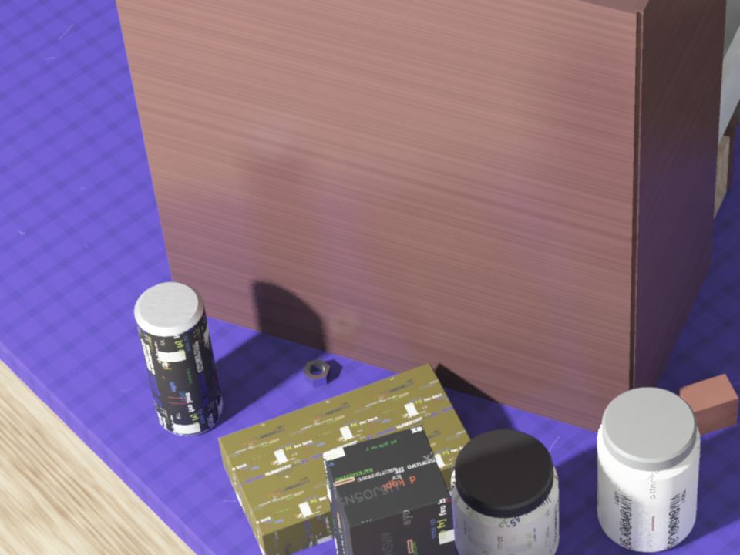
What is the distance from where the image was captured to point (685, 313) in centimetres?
194.9

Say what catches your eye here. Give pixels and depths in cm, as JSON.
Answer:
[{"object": "block", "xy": [712, 403], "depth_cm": 186.2}, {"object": "can", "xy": [179, 358], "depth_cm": 183.9}]

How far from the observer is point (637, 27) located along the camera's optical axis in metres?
1.551

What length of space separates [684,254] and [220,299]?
14.93 inches

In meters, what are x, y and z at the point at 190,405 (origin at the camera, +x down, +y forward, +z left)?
(0.100, 1.885, 0.140)

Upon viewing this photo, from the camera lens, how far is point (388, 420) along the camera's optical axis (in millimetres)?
1867

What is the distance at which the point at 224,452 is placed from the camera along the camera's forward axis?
1.860m

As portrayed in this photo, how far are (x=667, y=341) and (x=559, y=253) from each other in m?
0.202

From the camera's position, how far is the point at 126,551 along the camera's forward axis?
272.8cm

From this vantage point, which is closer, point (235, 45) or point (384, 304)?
point (235, 45)

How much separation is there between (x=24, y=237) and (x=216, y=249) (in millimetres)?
228

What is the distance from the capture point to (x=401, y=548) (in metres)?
1.663

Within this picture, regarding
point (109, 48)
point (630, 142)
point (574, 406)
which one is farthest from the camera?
point (109, 48)

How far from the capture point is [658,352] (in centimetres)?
188.8

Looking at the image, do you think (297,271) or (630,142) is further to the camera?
(297,271)

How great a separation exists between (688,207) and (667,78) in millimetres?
209

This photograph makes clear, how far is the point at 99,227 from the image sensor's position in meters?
2.070

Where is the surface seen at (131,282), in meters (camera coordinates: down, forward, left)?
(0.004, 2.027, 0.200)
